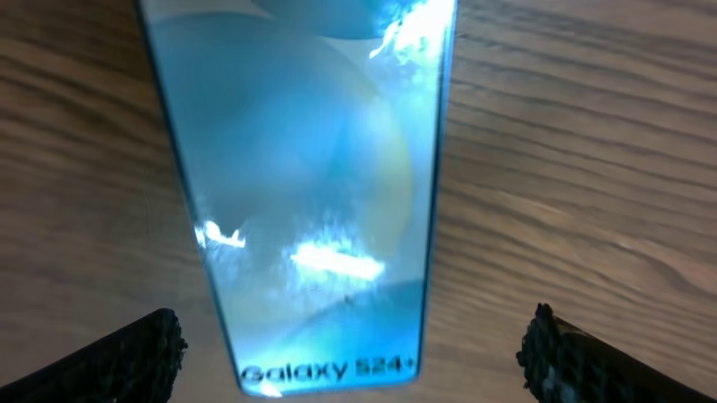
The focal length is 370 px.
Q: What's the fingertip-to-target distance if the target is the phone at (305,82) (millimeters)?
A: Estimated at 65 mm.
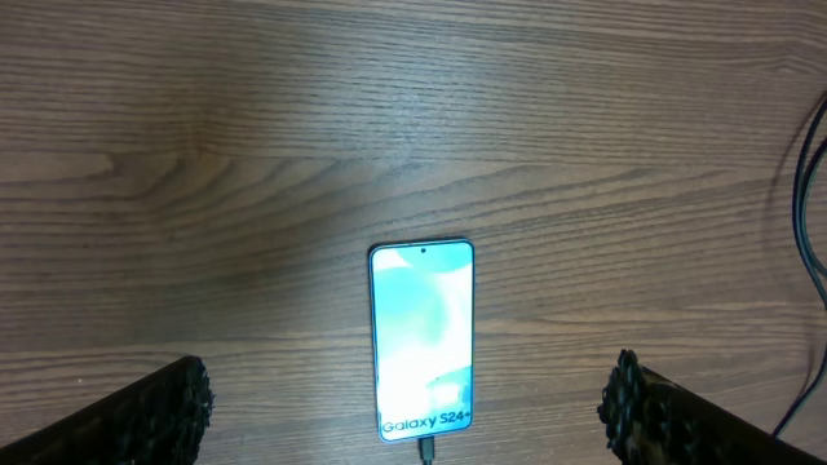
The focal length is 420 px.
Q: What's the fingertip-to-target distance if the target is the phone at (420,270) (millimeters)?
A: Estimated at 199 mm.
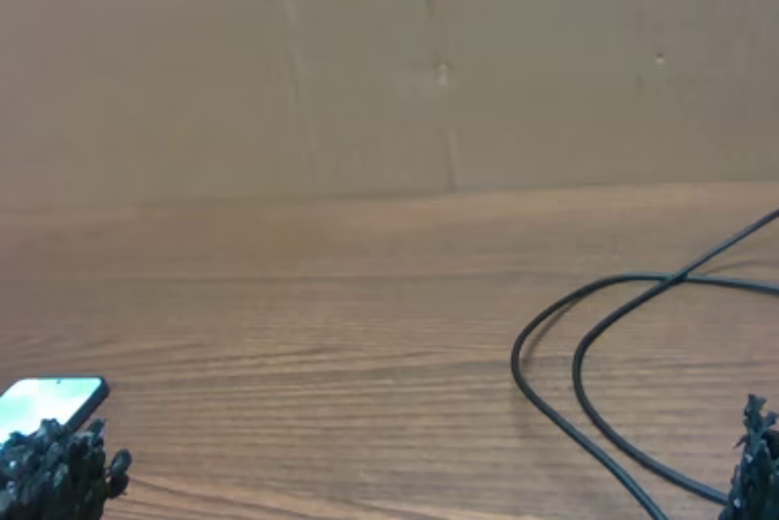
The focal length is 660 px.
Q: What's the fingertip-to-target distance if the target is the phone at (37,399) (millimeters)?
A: Estimated at 428 mm.
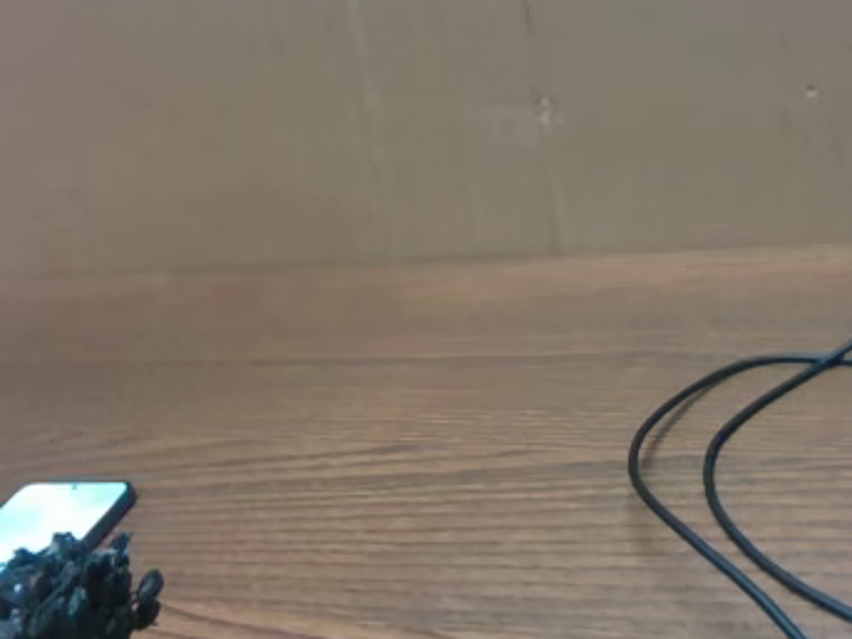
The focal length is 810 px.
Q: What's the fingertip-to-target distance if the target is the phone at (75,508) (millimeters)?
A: Estimated at 415 mm.
